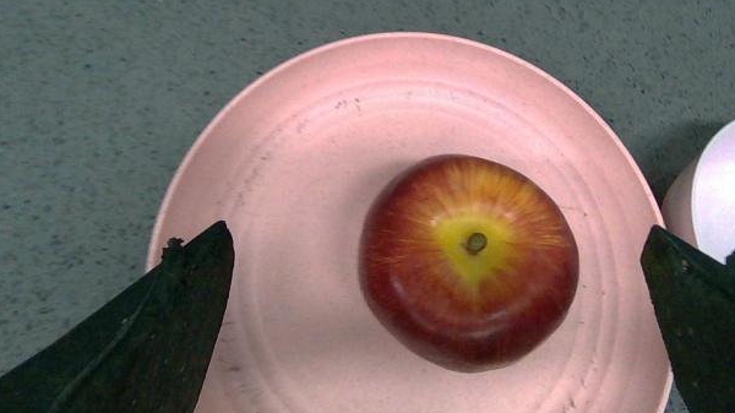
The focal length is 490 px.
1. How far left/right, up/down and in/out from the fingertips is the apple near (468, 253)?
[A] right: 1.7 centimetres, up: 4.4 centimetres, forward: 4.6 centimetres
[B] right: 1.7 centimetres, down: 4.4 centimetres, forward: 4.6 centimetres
[B]
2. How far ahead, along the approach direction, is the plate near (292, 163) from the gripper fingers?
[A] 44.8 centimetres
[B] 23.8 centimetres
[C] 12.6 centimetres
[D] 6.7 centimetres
[C]
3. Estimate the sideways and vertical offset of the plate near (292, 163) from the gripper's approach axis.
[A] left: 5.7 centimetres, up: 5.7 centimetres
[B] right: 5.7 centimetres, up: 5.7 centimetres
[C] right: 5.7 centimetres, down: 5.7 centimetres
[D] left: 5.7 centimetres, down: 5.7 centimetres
[D]
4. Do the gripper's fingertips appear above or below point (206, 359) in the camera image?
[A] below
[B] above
[B]
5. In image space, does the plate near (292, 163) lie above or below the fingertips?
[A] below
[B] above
[B]
